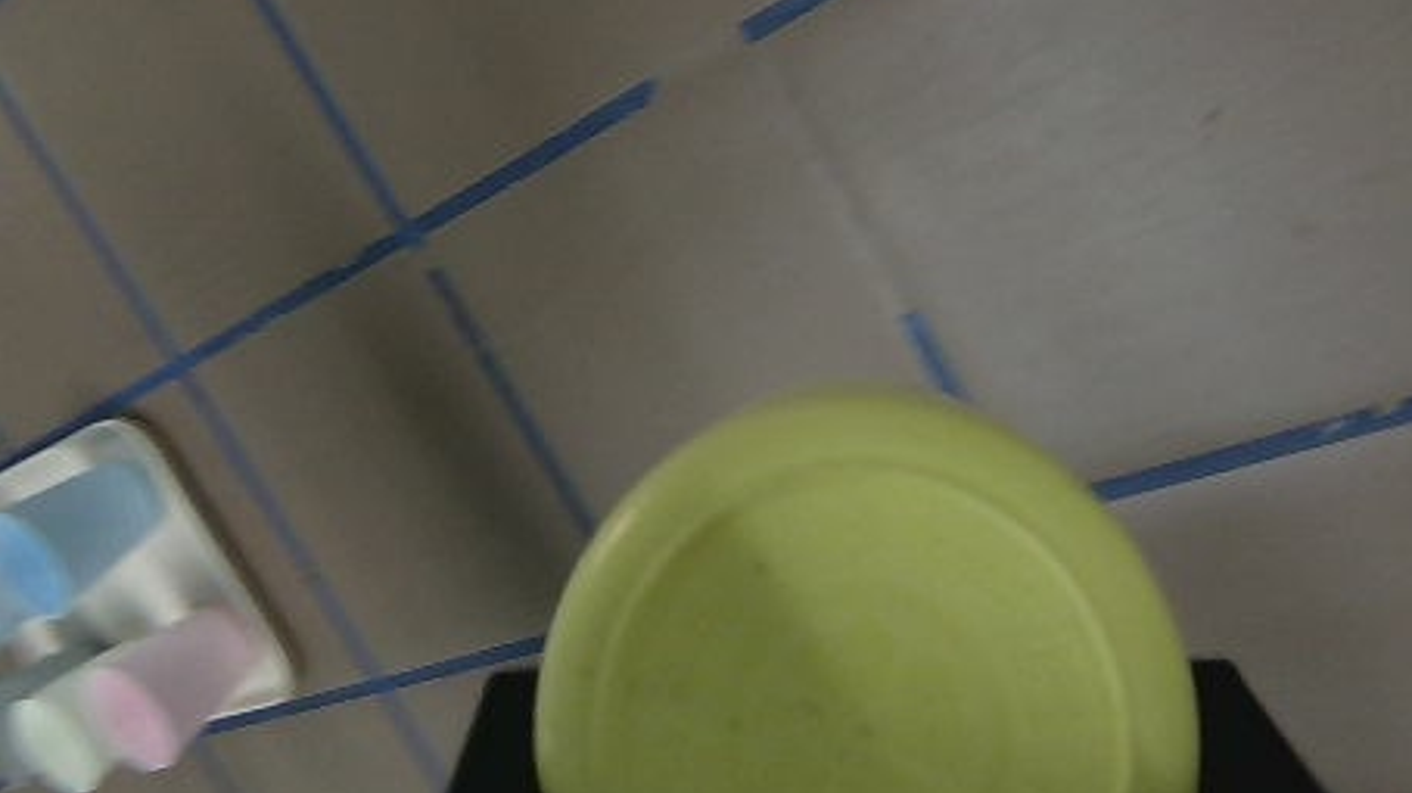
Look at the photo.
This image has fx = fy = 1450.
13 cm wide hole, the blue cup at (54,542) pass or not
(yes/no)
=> Yes
